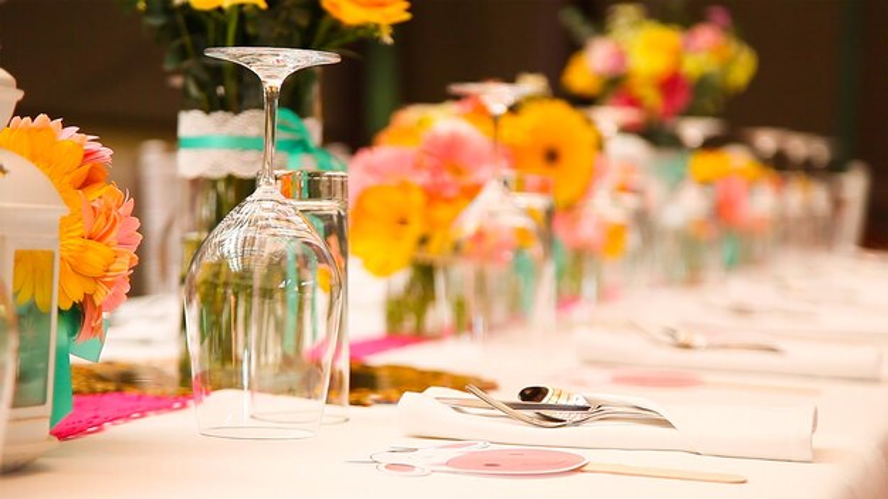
From the viewpoint of this photo, the silverware set @ (555, 410) is 119.2 cm away.
From where the picture was taken, the fork @ (558, 420) is about 118.1 cm away.
The depth of the blurred flower arrangement @ (448, 183) is 171.3 cm.
Along the camera's viewing axis, the surface at (610, 348) is 154.7 cm out.
